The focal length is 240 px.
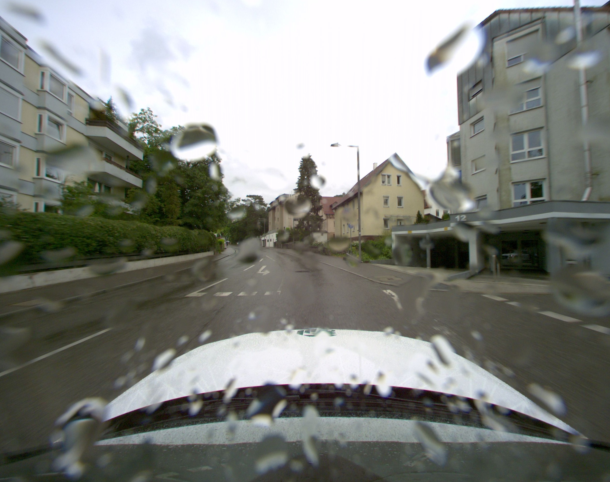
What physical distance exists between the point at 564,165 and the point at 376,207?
18.9 meters

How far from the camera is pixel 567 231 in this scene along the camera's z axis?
36.6 feet

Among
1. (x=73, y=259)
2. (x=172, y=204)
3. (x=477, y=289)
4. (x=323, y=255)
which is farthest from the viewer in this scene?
(x=323, y=255)

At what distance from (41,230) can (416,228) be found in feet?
61.5

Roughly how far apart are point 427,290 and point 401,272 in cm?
365

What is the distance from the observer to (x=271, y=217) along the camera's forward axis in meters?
75.7

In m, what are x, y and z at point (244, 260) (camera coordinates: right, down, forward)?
(-5.34, 1.74, 21.33)

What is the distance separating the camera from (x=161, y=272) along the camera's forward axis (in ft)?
41.3

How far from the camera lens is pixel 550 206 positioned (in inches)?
358

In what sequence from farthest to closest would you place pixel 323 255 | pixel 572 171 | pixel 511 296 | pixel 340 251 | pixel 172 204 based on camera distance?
pixel 323 255
pixel 340 251
pixel 172 204
pixel 572 171
pixel 511 296

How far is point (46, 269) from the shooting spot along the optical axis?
27.0 ft

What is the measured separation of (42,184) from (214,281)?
14.3 meters

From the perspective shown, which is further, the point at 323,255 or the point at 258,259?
the point at 323,255

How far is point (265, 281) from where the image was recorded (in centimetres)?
972

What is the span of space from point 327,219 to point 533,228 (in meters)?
37.6

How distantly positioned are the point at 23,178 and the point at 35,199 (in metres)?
1.28

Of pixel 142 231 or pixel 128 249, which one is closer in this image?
pixel 128 249

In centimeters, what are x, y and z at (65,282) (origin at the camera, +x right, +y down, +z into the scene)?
(-859, 146, 881)

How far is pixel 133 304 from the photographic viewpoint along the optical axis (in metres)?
6.44

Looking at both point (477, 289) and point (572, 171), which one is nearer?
point (477, 289)

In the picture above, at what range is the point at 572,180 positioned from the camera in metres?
10.9

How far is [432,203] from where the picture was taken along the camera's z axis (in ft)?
194

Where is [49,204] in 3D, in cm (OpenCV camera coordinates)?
(-1616, -231, 1552)
